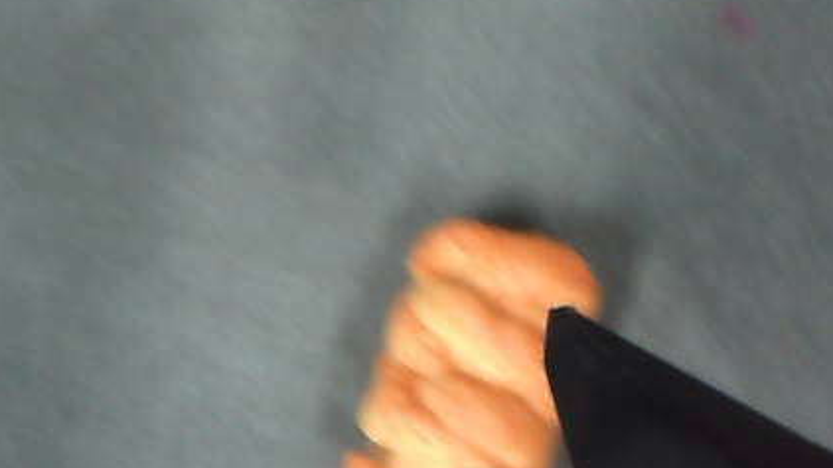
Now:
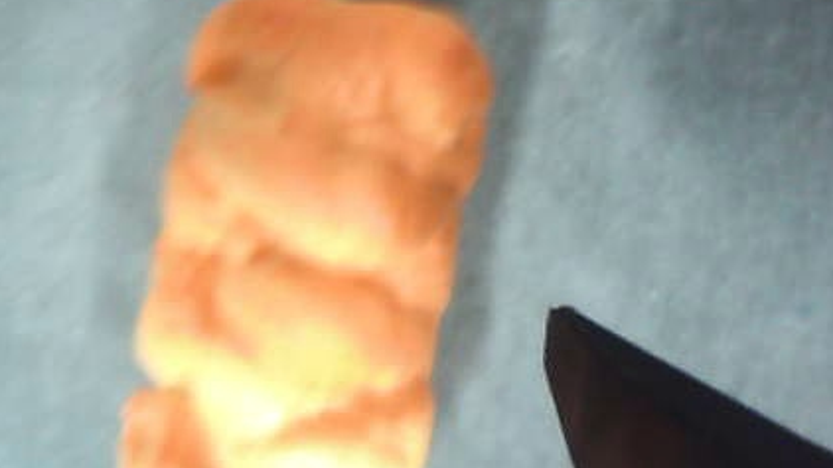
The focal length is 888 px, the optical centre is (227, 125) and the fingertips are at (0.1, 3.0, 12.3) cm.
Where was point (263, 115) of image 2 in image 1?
[456, 287]
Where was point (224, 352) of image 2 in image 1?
[421, 424]
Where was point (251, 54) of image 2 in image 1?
[451, 251]
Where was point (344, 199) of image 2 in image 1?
[505, 341]
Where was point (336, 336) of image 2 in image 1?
[494, 421]
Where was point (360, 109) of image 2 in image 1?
[517, 291]
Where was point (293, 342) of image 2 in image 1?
[466, 420]
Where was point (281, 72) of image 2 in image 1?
[469, 263]
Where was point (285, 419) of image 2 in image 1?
out of view
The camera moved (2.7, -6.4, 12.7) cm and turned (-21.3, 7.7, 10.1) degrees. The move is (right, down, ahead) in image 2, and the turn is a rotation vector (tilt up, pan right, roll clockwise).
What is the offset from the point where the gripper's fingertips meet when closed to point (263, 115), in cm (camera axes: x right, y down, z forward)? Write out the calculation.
Match in image 1: (456, 287)
Lens distortion: small
Without the rotation = (456, 287) rotated by (21.3, -7.7, -10.1) degrees = (328, -78)
Disparity in y = -78 - 115 = -193 px
Pixels from centre = -78 - 125 = -203 px
Depth = (focal length * move down - pixels from centre * move ahead) / disparity = (888 * (-6.4) - (-203) * 12.7) / (-193) = (-5683.2 - (-2578.1)) / (-193) = -3105.1 / (-193) = 16.1 cm
Right of the camera = (x - centre x) * depth / focal length = (263 - 227) * 16.1 / 888 = 0.7 cm
Down from the camera = (y - centre y) * depth / focal length = (115 - 125) * 16.1 / 888 = -0.2 cm
Offset = (right, down, depth) - fingertips = (0.7, -0.2, 16.1) - (0.1, 3.0, 12.3) = (0.6, -3.2, 3.8) cm
If I closed now, would that point be between the fingertips? no
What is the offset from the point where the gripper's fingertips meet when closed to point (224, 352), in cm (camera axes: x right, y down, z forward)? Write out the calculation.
Match in image 1: (421, 424)
Lens distortion: small
Without the rotation = (421, 424) rotated by (21.3, -7.7, -10.1) degrees = (310, 56)
Disparity in y = 56 - 352 = -296 px
Pixels from centre = 56 - 125 = -69 px
Depth = (focal length * move down - pixels from centre * move ahead) / disparity = (888 * (-6.4) - (-69) * 12.7) / (-296) = (-5683.2 - (-876.3)) / (-296) = -4806.9 / (-296) = 16.2 cm
Right of the camera = (x - centre x) * depth / focal length = (224 - 227) * 16.2 / 888 = -0.1 cm
Down from the camera = (y - centre y) * depth / focal length = (352 - 125) * 16.2 / 888 = 4.1 cm
Offset = (right, down, depth) - fingertips = (-0.1, 4.1, 16.2) - (0.1, 3.0, 12.3) = (-0.2, 1.1, 3.9) cm
If I closed now, would that point be between the fingertips? no
